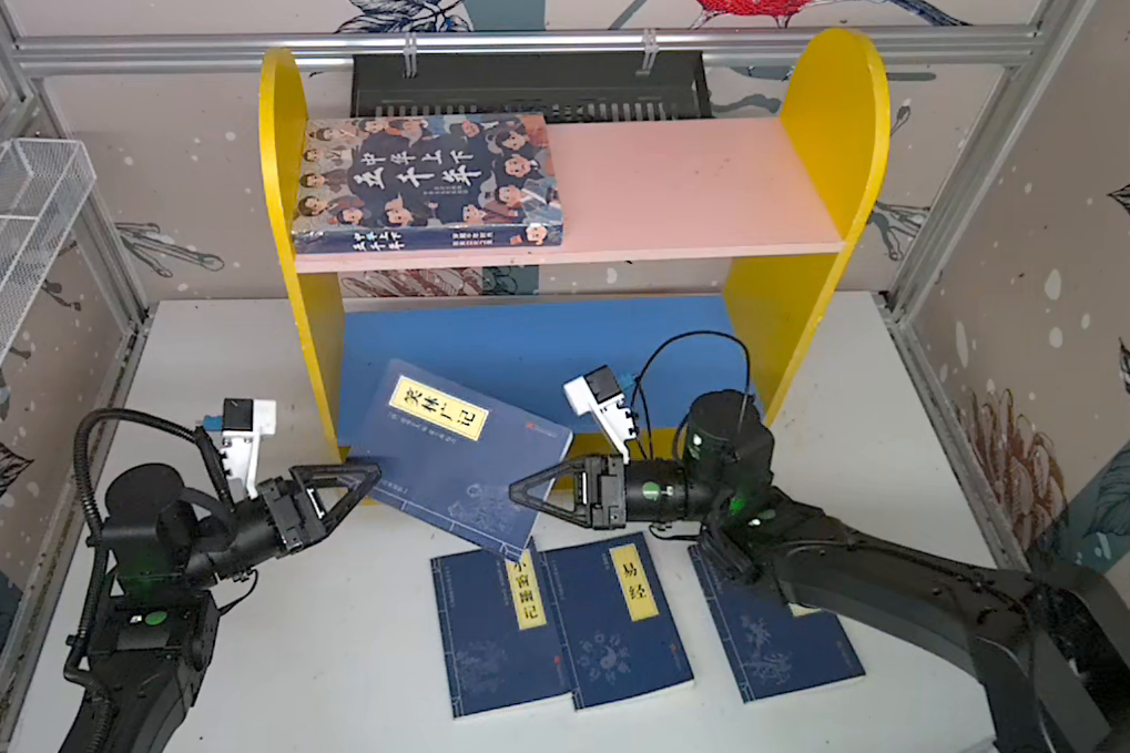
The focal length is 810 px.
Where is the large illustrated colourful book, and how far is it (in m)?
(390, 182), 0.730 m
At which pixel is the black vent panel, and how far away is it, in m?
(643, 90), 0.953 m
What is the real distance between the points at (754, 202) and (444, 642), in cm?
56.2
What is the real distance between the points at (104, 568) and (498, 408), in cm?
35.7
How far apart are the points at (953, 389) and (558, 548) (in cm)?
63.6
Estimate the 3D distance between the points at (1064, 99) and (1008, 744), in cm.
83.3
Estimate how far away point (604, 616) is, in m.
0.903
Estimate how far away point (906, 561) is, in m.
0.558
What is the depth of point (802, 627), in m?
0.890
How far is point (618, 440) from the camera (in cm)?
72.2
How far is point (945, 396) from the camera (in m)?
1.170
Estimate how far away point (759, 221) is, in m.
0.737
